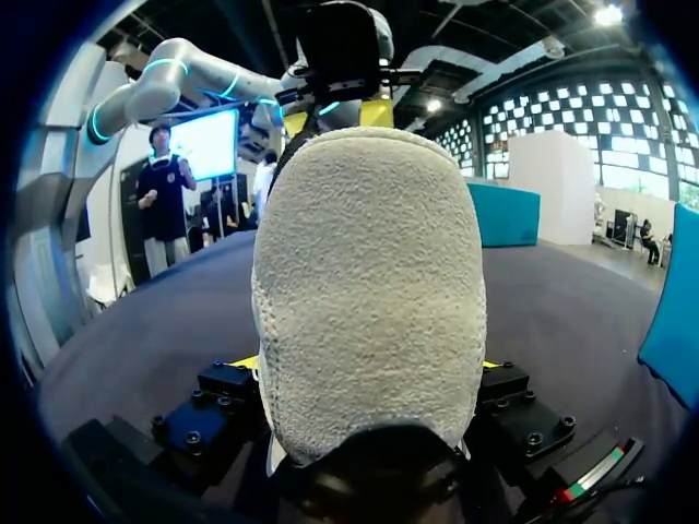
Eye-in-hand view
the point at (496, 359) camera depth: 13.9 cm
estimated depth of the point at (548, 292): 23.0 cm
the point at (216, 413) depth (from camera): 5.0 cm
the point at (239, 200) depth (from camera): 393.1 cm
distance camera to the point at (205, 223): 298.2 cm
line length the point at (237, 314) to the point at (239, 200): 460.6 cm
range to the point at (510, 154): 427.7 cm
